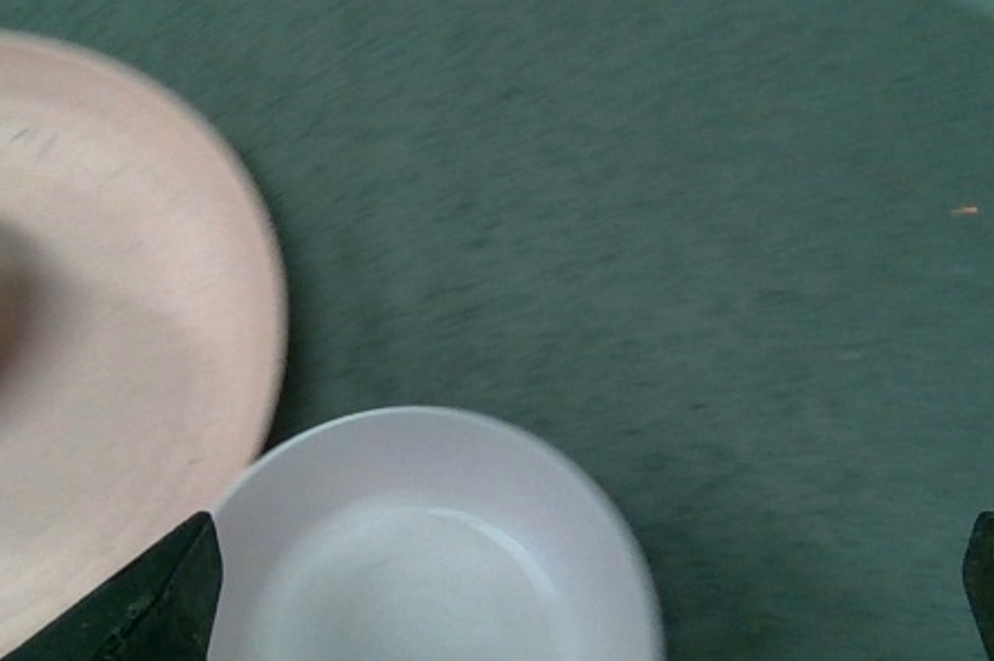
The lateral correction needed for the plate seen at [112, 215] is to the left.
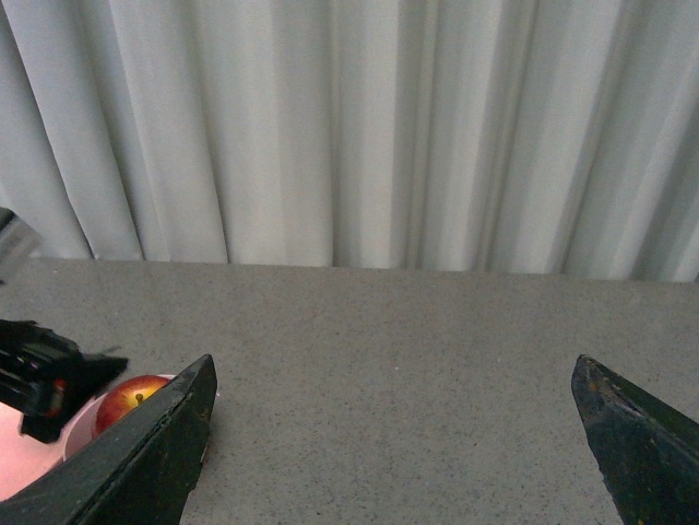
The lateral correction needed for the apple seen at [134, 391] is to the left.
